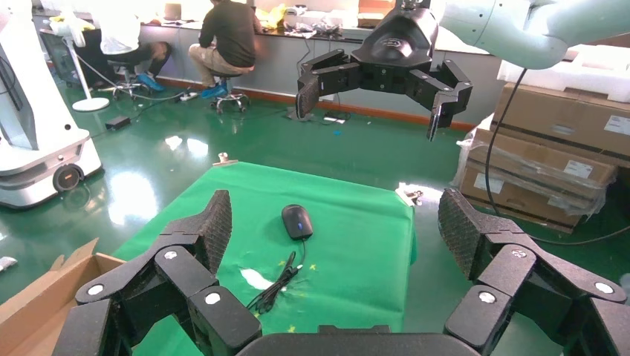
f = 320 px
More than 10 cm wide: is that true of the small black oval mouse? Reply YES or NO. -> NO
